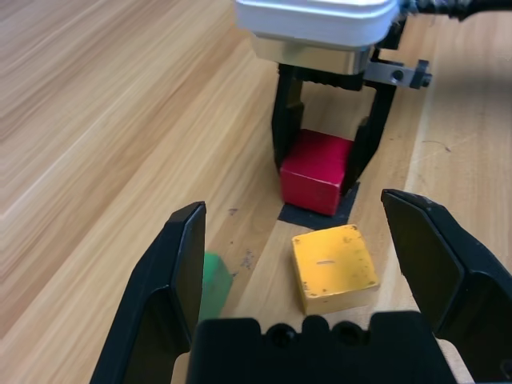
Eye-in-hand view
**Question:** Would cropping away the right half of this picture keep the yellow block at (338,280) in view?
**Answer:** no

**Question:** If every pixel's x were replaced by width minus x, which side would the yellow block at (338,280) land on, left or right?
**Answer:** left

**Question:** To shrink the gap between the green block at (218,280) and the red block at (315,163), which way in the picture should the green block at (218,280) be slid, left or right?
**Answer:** right

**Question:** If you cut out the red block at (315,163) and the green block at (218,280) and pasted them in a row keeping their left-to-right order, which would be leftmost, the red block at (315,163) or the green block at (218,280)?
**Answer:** the green block

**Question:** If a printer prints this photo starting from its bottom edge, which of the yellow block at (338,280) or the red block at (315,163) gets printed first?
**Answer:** the yellow block

